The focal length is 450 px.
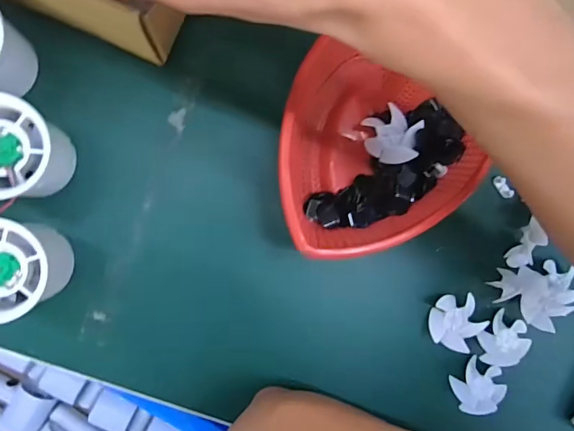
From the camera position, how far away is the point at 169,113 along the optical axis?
0.310 meters

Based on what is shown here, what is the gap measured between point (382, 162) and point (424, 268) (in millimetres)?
93

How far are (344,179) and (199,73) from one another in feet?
0.406

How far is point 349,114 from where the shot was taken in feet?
1.047

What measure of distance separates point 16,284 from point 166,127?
13.2cm

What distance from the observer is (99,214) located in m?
0.309

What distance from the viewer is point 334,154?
318 millimetres

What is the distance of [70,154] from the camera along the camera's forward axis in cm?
30.4

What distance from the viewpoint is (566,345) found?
0.362 meters

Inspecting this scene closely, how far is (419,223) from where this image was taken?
275mm

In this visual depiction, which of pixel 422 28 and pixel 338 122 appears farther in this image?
pixel 338 122

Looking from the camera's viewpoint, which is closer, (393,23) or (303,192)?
(393,23)

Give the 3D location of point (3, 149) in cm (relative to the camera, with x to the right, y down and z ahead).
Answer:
(-16.0, -3.7, 26.1)

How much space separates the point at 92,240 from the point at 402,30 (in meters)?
0.252

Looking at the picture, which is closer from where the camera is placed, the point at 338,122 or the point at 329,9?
the point at 329,9

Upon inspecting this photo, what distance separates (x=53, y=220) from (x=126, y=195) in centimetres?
4.9

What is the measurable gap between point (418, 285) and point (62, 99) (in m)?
0.284

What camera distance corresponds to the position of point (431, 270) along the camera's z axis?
0.335 metres

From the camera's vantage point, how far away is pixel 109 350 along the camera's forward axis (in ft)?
1.001

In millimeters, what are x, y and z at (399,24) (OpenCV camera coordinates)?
(34, -57, 133)

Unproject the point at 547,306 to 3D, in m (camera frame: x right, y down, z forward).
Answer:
(0.195, 0.068, 0.322)
